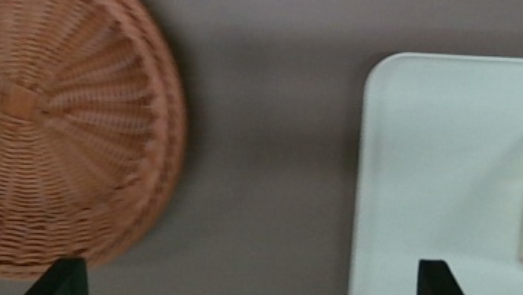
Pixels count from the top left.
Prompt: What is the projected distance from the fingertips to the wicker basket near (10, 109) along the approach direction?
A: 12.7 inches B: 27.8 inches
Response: A

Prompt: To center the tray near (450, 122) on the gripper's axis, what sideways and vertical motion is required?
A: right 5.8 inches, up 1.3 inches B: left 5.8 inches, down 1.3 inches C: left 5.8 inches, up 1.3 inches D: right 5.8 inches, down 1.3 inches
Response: D

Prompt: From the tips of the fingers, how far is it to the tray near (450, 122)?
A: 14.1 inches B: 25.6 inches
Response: A

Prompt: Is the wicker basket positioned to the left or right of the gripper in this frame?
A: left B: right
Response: A

